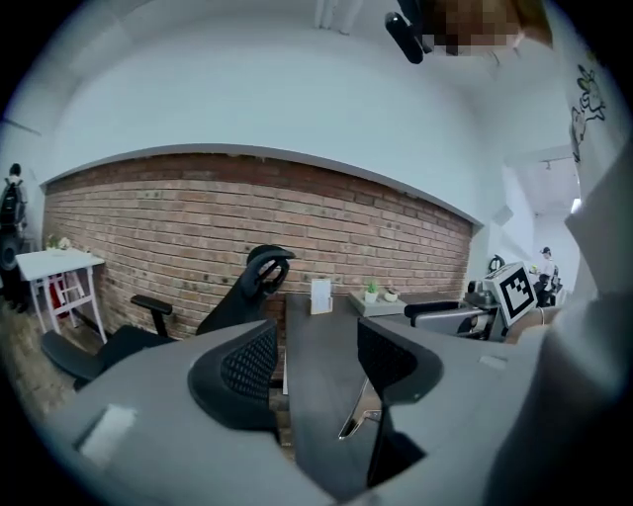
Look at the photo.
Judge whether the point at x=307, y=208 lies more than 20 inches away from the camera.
Yes.
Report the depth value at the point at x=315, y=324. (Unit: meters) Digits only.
0.504
